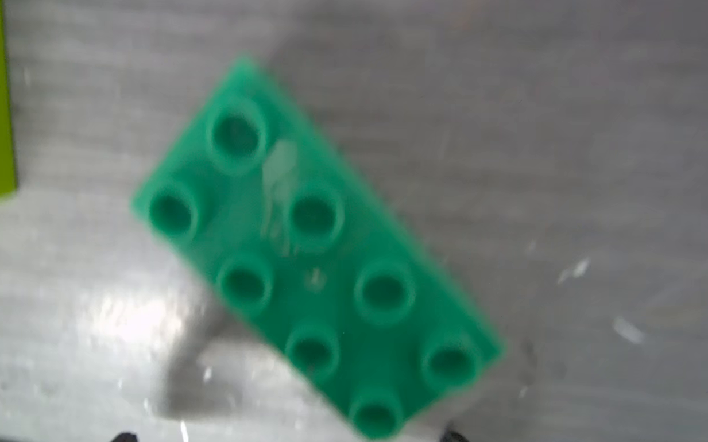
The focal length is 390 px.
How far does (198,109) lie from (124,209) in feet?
0.09

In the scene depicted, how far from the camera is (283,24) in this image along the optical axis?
0.07 meters

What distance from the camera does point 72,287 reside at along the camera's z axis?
0.291 feet

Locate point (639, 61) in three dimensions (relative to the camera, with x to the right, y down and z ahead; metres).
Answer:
(0.049, -0.026, 0.076)

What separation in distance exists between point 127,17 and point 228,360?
0.08 m

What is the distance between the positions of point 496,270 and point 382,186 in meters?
0.03

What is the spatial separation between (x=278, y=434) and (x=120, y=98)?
86mm

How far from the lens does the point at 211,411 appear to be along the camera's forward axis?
98 mm

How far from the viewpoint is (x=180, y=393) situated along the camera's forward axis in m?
0.10

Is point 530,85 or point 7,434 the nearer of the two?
point 530,85

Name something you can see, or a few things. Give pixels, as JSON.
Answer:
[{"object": "dark green brick", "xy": [315, 252]}]

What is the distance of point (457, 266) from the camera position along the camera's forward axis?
87 mm

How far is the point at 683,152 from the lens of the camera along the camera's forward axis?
81mm

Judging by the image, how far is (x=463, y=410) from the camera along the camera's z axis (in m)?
0.10

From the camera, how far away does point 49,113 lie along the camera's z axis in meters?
0.08

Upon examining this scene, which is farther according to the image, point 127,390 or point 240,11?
point 127,390

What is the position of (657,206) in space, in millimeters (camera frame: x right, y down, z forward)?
(57, -2, 83)

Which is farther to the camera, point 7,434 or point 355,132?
point 7,434
